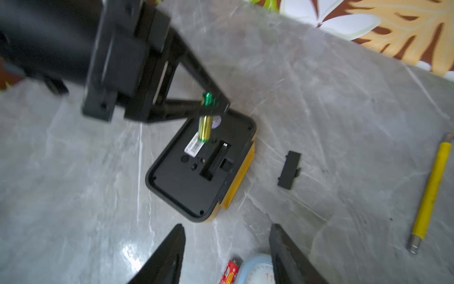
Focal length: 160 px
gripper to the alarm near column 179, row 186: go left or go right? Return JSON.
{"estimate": "left"}
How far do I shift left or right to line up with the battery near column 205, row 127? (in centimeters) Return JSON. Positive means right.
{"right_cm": -2.3}
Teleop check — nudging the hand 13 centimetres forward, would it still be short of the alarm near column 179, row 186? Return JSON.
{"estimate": false}
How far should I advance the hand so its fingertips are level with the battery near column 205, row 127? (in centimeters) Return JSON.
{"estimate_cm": 9.5}
